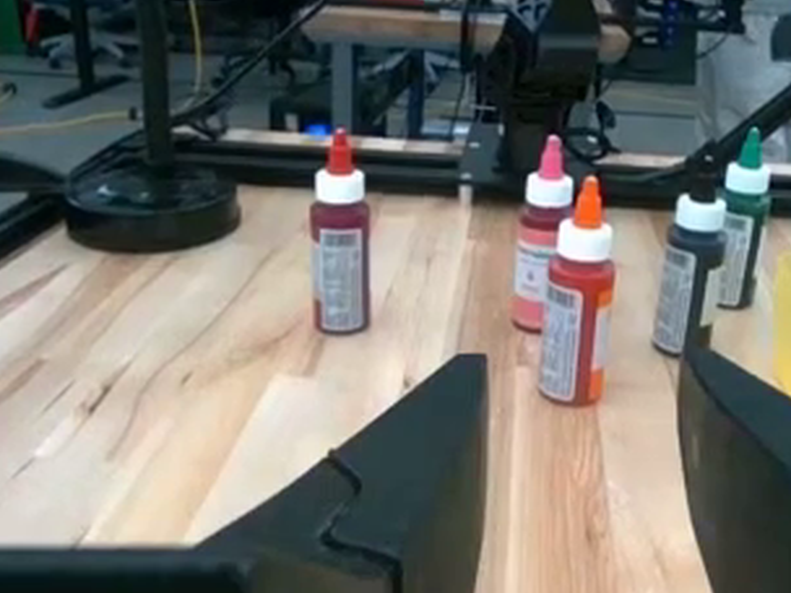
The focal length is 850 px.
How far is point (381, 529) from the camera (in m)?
0.063
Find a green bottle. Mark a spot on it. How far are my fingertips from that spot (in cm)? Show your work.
Where the fingertips would meet: at (592, 394), depth ≈ 11.0 cm
Green bottle: at (748, 175), depth ≈ 54.6 cm
Ahead = object depth - fingertip depth = 54.6 - 11.0 = 43.6 cm
Right of the fingertips ≈ 14.1 cm
Down from the fingertips ≈ -6.5 cm
Total distance = √(ahead² + right² + down²) = √(43.6² + 14.1² + (-6.5)²) = 46.3 cm
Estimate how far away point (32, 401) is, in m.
0.418
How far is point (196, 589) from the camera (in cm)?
3.6
